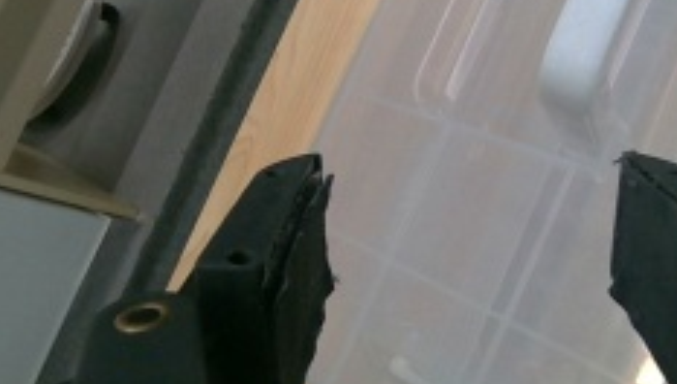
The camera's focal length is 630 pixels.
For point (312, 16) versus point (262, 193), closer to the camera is point (262, 193).
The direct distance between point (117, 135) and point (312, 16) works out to 1333 millimeters.
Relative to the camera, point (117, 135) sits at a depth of 1720 millimeters.
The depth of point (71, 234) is 1466 millimeters.
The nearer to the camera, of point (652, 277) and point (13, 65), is point (652, 277).
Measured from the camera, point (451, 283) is 373 millimeters away.
